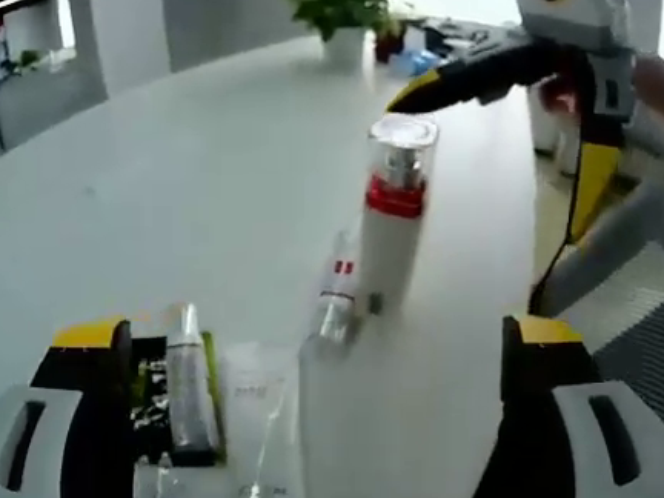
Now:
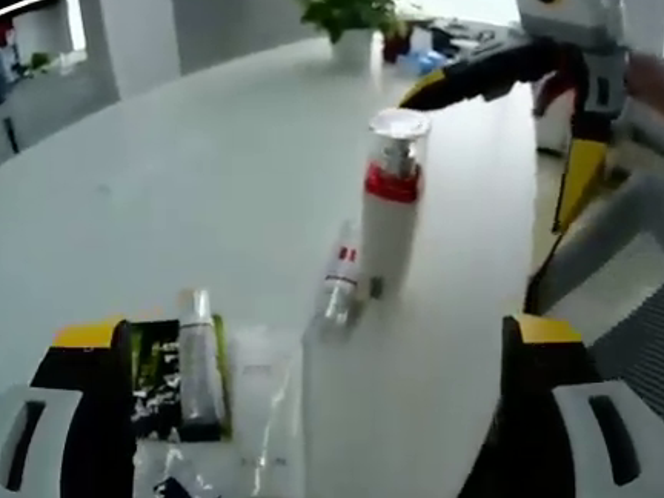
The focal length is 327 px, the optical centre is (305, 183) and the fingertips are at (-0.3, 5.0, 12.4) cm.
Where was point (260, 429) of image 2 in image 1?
[254, 455]
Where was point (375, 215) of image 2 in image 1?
[376, 229]
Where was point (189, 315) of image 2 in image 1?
[176, 335]
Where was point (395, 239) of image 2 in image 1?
[397, 253]
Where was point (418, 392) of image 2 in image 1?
[421, 412]
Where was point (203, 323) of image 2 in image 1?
[191, 343]
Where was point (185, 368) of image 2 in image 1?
[173, 389]
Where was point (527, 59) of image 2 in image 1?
[525, 61]
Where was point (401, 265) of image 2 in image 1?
[403, 280]
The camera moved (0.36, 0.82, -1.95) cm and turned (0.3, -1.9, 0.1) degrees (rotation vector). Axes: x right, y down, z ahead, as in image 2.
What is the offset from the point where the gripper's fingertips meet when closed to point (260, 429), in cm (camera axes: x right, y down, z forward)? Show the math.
In image 1: (254, 455)
Lens distortion: too large to triangulate
Depth ≈ 18.1 cm
Right of the camera ≈ -3.2 cm
Down from the camera ≈ 17.4 cm
Offset = (right, down, depth) − fingertips = (-3.2, 17.4, 18.1) − (-0.3, 5.0, 12.4) = (-2.9, 12.4, 5.7) cm
Between the fingers? no
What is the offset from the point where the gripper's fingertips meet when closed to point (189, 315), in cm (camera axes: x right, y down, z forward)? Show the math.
In image 1: (176, 335)
Lens distortion: too large to triangulate
Depth ≈ 23.4 cm
Right of the camera ≈ -9.2 cm
Down from the camera ≈ 10.6 cm
Offset = (right, down, depth) − fingertips = (-9.2, 10.6, 23.4) − (-0.3, 5.0, 12.4) = (-8.9, 5.6, 11.0) cm
Between the fingers? no
